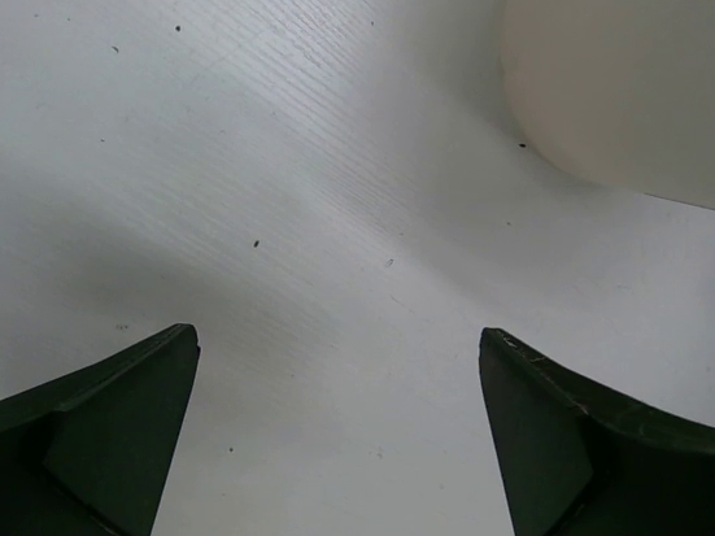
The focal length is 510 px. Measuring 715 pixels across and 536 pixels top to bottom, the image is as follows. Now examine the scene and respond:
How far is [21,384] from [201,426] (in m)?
0.091

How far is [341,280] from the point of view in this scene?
279mm

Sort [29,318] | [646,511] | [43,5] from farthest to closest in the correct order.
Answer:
[29,318] > [43,5] > [646,511]

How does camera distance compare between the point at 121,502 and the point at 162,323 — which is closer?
the point at 121,502

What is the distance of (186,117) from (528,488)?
0.694ft

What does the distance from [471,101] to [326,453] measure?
0.716ft

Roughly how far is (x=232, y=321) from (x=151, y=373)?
0.152 metres

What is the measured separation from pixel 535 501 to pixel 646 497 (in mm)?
43

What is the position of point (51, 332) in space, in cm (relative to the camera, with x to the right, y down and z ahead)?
(-15.0, 3.2, 24.5)

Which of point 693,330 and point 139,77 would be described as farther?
point 693,330

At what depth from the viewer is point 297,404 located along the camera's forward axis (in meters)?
0.291

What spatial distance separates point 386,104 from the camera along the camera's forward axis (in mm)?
262

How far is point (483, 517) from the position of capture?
352mm

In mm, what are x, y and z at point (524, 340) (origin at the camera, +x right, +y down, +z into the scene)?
(106, 46, 323)

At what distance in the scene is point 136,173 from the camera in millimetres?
239

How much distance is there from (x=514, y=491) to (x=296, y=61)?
0.209 metres

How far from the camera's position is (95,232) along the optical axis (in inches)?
9.45

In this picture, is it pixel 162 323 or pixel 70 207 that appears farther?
pixel 162 323

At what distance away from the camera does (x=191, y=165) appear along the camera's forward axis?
244 millimetres

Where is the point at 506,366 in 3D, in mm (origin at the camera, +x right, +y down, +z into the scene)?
(36, 24, 121)

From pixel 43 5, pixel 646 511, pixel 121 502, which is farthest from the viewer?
pixel 43 5

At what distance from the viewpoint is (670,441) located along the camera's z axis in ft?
0.220

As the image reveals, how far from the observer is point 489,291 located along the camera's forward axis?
306 mm
